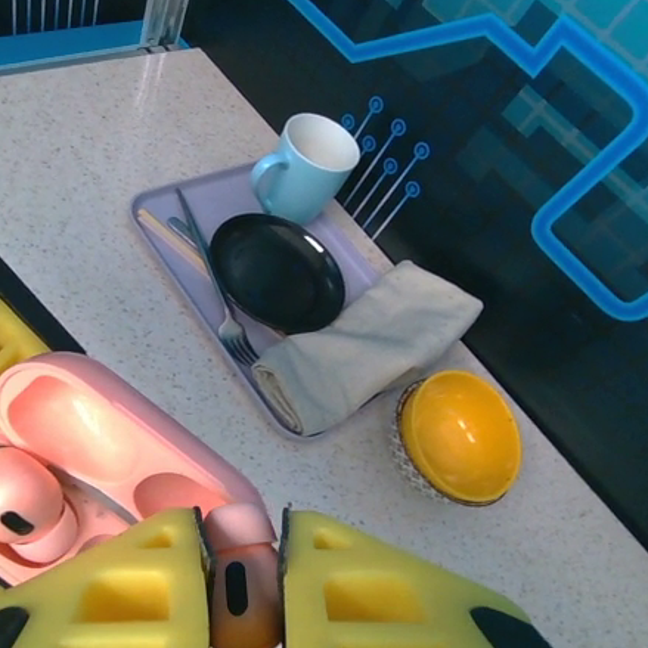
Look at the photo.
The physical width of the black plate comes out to fifteen centimetres.
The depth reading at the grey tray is sixty-two centimetres.
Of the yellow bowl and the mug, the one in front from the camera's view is the yellow bowl.
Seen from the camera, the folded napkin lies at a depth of fifty-five centimetres.
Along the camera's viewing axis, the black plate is sixty centimetres out.
